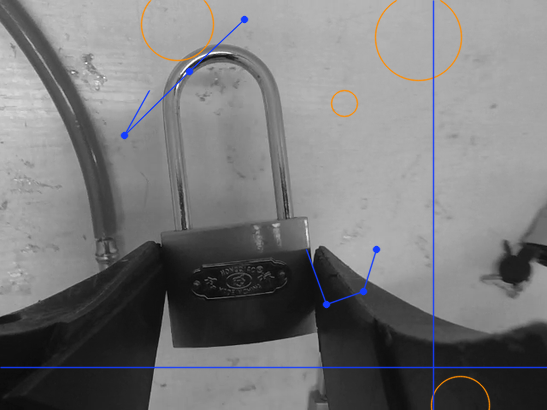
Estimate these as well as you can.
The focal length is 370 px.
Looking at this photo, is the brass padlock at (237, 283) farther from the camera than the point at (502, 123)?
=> no
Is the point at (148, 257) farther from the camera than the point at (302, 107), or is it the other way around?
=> the point at (302, 107)
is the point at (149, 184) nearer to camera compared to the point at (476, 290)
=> yes
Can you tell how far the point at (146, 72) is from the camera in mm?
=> 179 millimetres
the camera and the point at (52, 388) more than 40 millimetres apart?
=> yes
